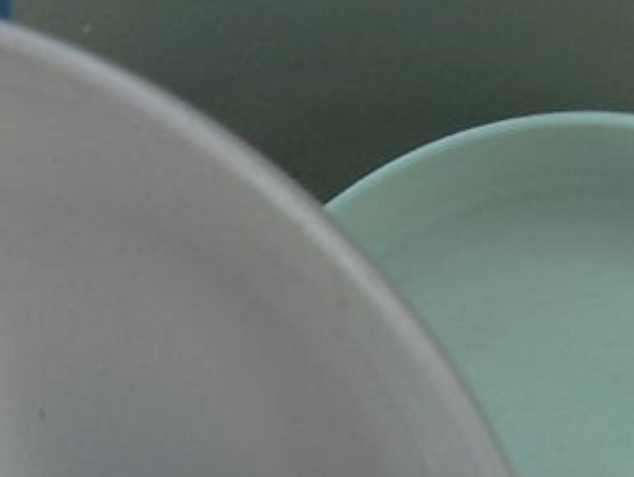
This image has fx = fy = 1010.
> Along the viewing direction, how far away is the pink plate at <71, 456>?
About 17.8 centimeters.
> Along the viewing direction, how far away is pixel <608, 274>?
About 26.0 centimeters.
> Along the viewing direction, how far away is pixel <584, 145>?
About 24.8 centimeters.
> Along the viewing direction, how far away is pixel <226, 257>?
About 15.6 centimeters.
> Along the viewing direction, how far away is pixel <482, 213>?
About 26.2 centimeters.
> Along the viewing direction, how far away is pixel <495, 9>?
About 27.6 centimeters.
